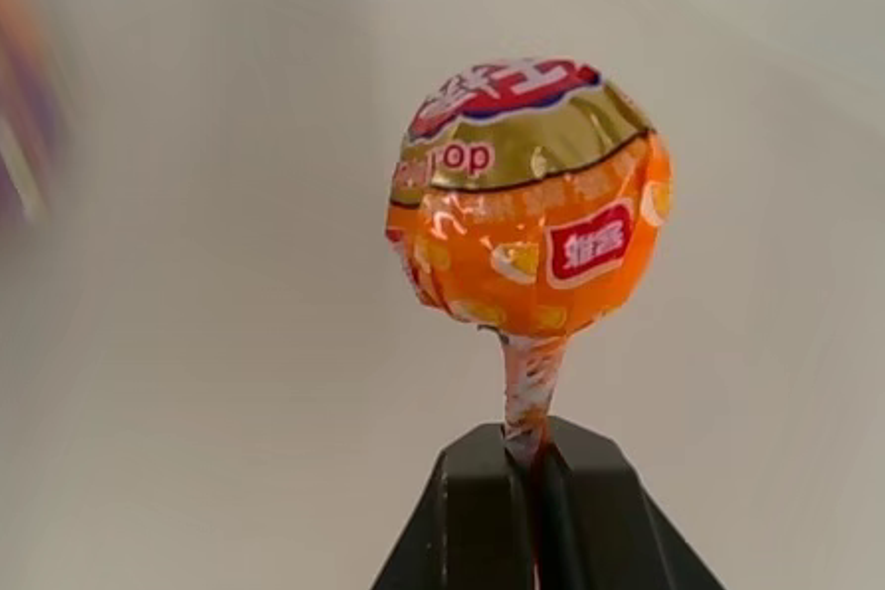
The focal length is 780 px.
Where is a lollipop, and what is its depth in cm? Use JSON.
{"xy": [531, 175], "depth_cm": 7.6}
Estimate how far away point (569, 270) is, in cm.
7.8
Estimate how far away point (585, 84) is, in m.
0.082
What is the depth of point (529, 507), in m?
0.079
